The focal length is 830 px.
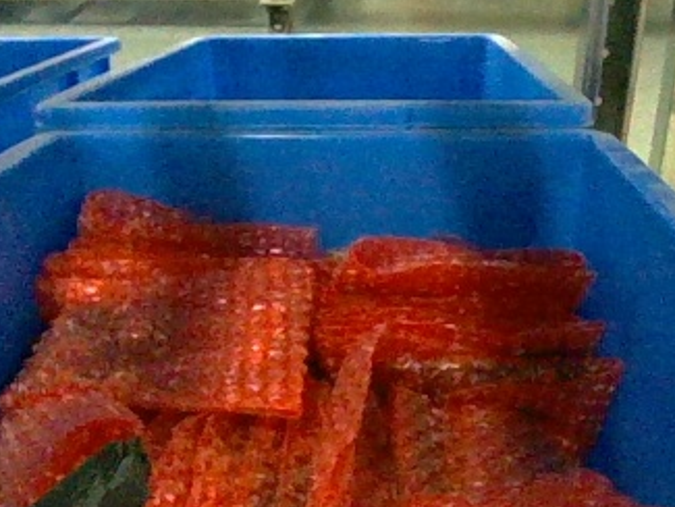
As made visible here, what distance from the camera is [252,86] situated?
952 millimetres

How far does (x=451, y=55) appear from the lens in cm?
93.1

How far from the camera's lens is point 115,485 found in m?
0.089

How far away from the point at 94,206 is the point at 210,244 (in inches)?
2.69

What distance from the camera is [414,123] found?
515 mm

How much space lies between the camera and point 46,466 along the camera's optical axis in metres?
0.302

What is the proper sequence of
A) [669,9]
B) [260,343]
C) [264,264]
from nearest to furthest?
[260,343] < [264,264] < [669,9]

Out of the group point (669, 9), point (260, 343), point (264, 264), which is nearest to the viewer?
point (260, 343)

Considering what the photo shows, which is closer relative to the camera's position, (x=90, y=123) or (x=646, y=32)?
(x=90, y=123)

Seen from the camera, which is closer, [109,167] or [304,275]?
[304,275]

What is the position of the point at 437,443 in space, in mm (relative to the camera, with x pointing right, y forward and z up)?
(44, 367, -85)

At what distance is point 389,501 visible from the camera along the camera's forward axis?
32.2cm

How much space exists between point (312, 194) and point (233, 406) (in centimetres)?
19.4

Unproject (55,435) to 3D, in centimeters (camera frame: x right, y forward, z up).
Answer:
(-10.4, 31.6, -6.8)

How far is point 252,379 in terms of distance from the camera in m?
0.371

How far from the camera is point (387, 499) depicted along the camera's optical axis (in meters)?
0.324

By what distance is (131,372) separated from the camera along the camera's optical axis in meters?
0.383

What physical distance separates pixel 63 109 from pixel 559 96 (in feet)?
1.037

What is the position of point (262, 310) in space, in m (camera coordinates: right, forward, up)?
(-0.037, 0.415, -0.028)

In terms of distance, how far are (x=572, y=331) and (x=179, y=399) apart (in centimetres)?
19.9

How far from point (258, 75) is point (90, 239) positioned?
20.03 inches

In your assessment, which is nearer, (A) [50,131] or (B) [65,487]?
(B) [65,487]

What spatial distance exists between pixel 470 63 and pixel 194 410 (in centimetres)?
67.3
